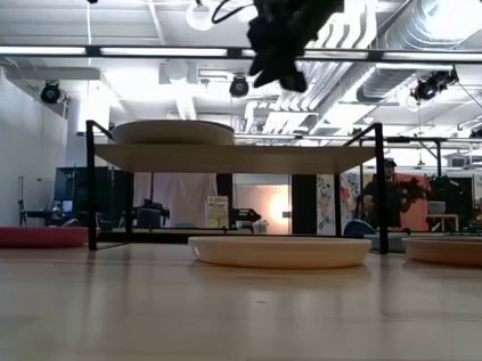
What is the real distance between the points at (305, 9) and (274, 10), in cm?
7.5
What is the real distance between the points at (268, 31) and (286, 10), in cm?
4.4
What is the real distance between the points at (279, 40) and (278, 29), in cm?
1.7
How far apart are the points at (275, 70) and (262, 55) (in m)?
0.038
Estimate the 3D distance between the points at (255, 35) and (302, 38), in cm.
9.1
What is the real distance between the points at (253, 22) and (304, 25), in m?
0.091
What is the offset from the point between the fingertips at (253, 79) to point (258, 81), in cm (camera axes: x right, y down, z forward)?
0.8, 0.2, 0.7
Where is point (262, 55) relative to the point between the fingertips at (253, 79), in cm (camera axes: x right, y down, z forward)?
1.4, -3.5, -1.1
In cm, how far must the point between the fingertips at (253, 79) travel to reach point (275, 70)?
4.4
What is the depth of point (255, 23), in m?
0.645
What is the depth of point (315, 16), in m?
0.610
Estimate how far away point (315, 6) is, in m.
0.618
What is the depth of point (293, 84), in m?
0.678
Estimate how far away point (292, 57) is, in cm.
63.1
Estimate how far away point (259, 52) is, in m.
0.601
